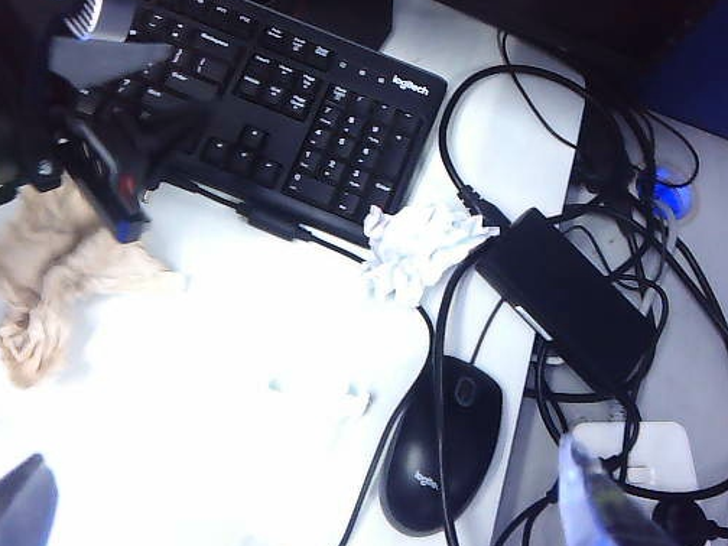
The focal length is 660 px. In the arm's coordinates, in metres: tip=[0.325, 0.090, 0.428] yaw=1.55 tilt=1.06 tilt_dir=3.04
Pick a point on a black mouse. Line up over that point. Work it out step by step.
Black mouse: pixel (410, 497)
Spot straight below the gripper: (275, 540)
Offset right in the image ≈ 0.078 m
Offset up in the image ≈ 0.024 m
Image right, in the arm's axes = (cos(yaw), sin(yaw)) = (cos(1.55), sin(1.55)) = (0.021, 1.000)
Image up, in the arm's axes = (-sin(yaw), cos(yaw)) = (-1.000, 0.021)
Move = offset right × image right + offset up × image up = 0.078 × (0.021, 1.000) + 0.024 × (-1.000, 0.021) = (-0.022, 0.079) m
Target = tip + move = (0.325, 0.090) + (-0.022, 0.079) = (0.303, 0.169) m
Length of the move = √((-0.022)² + 0.079²) = 0.082 m
Lined up already (within 0.02 m)? 0.082 ≥ 0.02, so no
